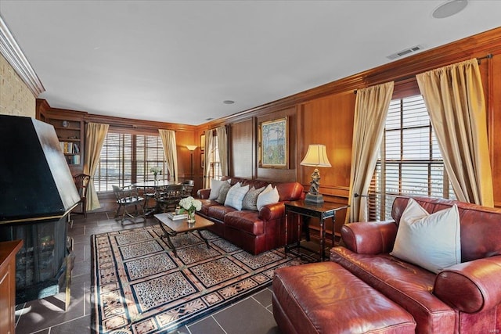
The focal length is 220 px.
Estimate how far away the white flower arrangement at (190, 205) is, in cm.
339.6
